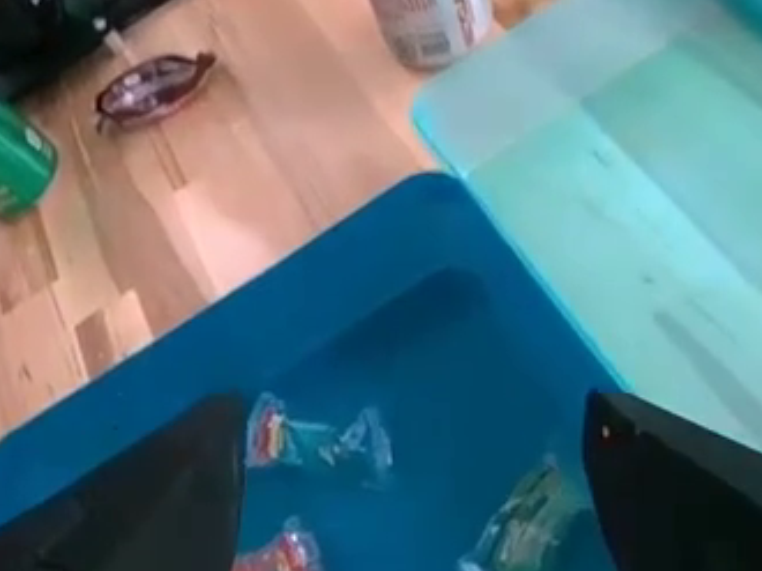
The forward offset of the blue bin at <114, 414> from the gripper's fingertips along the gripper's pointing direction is 22 centimeters.
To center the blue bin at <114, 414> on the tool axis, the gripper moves 13 centimeters to the left and 13 centimeters down.
